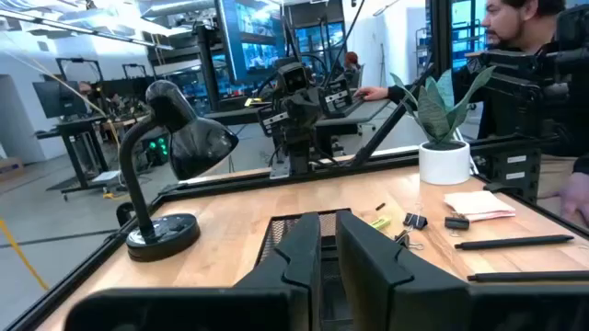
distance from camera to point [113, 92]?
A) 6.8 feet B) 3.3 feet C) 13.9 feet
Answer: C
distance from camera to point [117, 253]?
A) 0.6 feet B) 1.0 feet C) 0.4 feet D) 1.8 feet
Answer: D
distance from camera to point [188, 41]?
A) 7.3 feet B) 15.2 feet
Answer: B
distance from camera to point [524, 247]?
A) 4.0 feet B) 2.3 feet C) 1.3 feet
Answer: C
